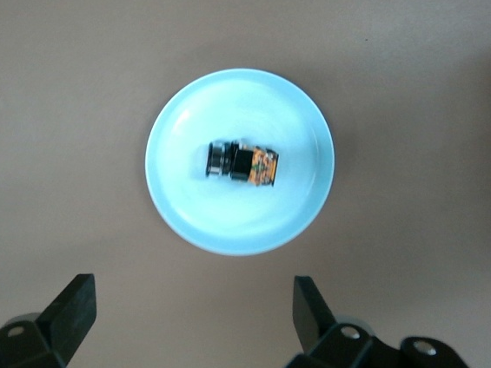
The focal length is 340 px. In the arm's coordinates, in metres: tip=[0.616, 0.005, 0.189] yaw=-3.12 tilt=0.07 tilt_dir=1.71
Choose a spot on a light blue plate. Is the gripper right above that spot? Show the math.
Light blue plate: at (225, 215)
Spot straight below the gripper: (204, 199)
Error right in the image ≈ 0.022 m
Error up in the image ≈ -0.018 m
Image right, in the arm's axes = (cos(yaw), sin(yaw)) = (cos(-3.12), sin(-3.12)) = (-1.000, -0.022)
Image up, in the arm's axes = (-sin(yaw), cos(yaw)) = (0.022, -1.000)
Move = error right × image right + error up × image up = 0.022 × (-1.000, -0.022) + (-0.018) × (0.022, -1.000) = (-0.022, 0.018) m
Target = tip + move = (0.616, 0.005) + (-0.022, 0.018) = (0.594, 0.023) m
Length of the move = √((-0.022)² + 0.018²) = 0.028 m
Lined up (within 0.02 m)? 0.028 ≥ 0.02, so no
